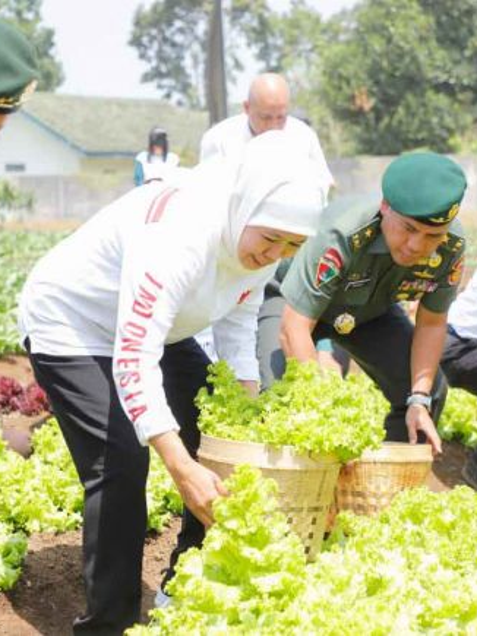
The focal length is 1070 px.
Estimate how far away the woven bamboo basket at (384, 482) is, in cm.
437.9
